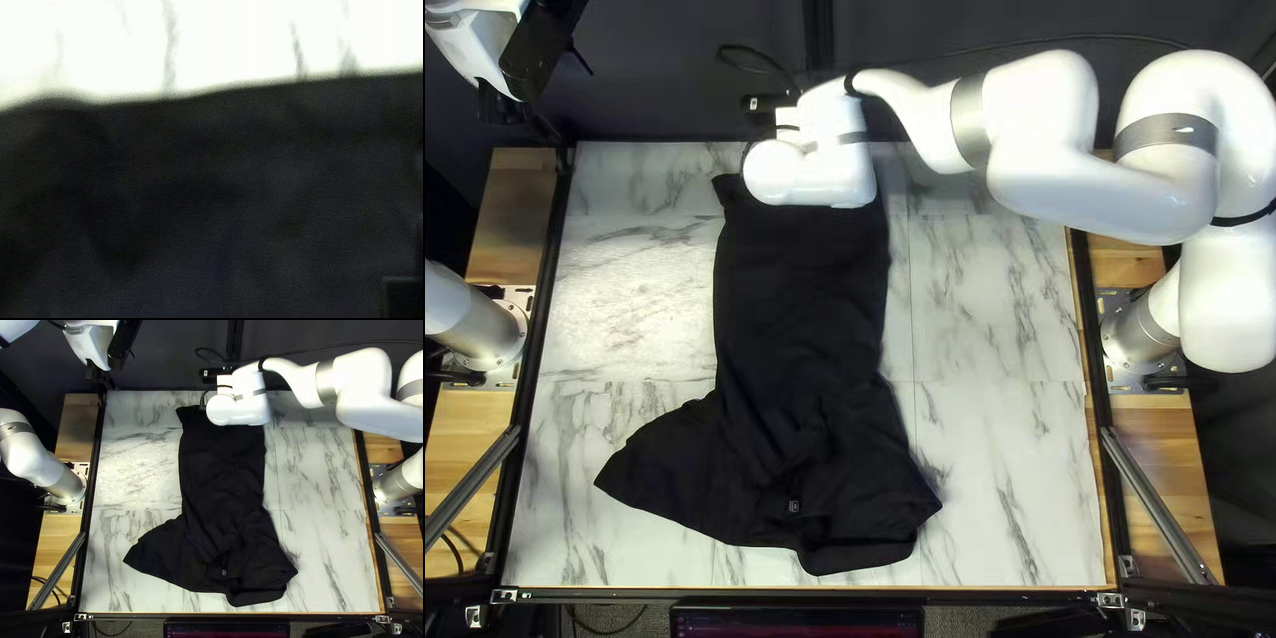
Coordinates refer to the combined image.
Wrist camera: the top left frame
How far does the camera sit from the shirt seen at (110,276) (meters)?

0.219 meters

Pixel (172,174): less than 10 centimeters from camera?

no

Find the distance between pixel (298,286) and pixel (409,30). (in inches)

3.6 inches

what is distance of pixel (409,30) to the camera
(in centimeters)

24.3 centimeters

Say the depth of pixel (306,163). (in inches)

9.0 inches

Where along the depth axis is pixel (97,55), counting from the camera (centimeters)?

24.2 centimeters

